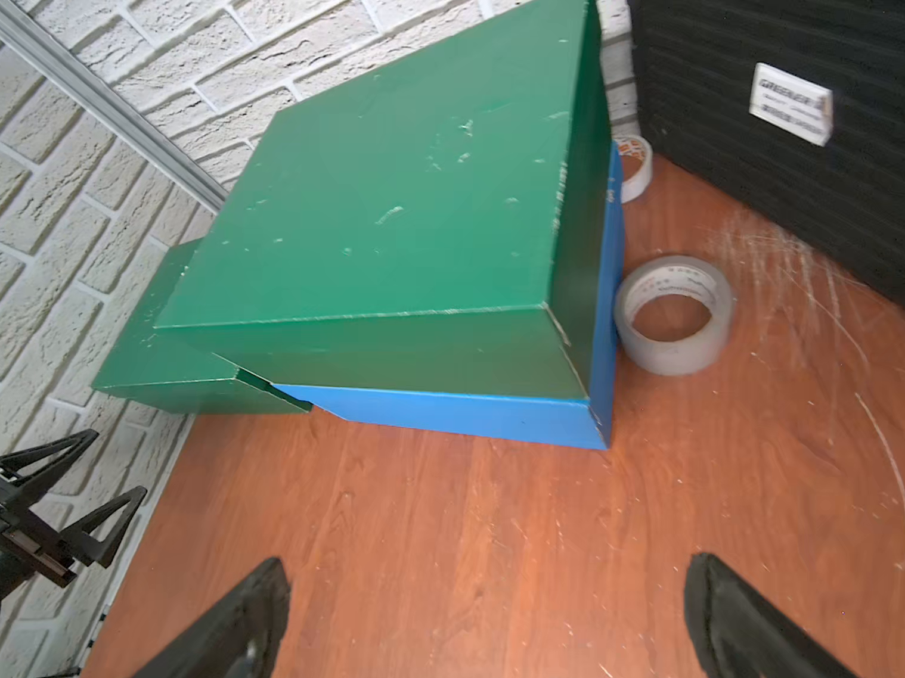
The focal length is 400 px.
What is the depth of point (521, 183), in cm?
22.0
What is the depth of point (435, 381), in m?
0.306
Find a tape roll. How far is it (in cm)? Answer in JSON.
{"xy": [687, 276], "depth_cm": 38.3}
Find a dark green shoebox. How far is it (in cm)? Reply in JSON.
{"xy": [155, 370], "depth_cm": 55.6}
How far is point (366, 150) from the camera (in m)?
0.313
